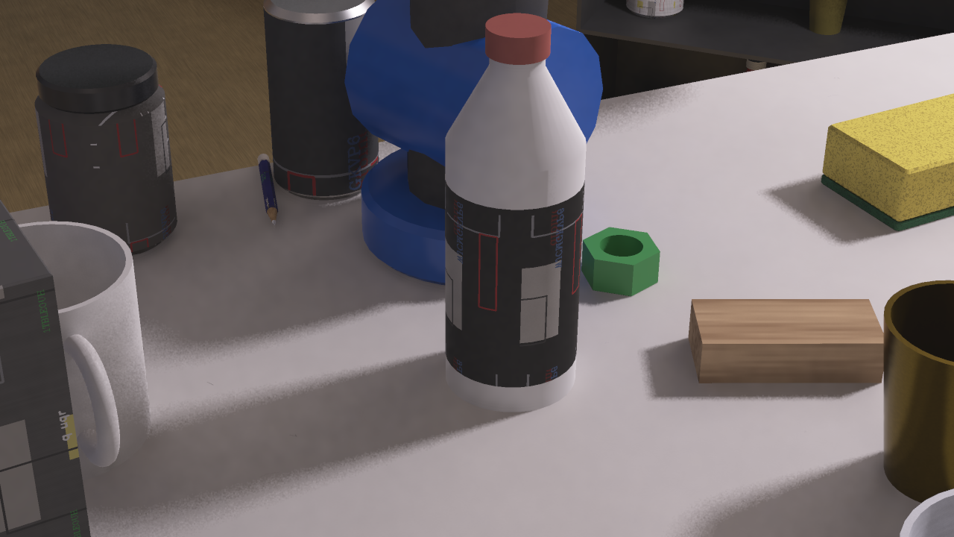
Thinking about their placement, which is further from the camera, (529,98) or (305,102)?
(305,102)

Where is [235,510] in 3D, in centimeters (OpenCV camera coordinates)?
(-11.0, 11.0, 73.5)

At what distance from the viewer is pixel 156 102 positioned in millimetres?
904

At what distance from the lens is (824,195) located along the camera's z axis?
1004 mm

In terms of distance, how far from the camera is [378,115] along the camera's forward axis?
35.67 inches

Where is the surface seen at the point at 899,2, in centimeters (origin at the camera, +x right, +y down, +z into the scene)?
(62.9, -39.6, 240.2)

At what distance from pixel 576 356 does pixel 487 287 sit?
98 millimetres

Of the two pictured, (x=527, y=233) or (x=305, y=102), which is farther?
(x=305, y=102)

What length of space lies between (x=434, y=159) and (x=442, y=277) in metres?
0.066

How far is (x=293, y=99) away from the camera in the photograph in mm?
959

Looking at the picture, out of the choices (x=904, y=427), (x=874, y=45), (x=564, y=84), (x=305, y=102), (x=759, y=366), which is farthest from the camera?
(x=874, y=45)

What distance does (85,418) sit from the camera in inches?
29.05

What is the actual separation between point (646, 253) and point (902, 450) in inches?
8.36

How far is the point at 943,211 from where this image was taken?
3.204 ft

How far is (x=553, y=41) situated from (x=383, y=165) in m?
0.149

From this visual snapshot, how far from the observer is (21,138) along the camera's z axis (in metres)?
2.640

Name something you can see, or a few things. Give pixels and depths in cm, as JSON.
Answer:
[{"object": "pencil", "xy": [267, 187], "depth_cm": 99.3}, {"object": "jar", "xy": [106, 142], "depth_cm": 88.7}]

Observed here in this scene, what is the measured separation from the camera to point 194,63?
114.51 inches
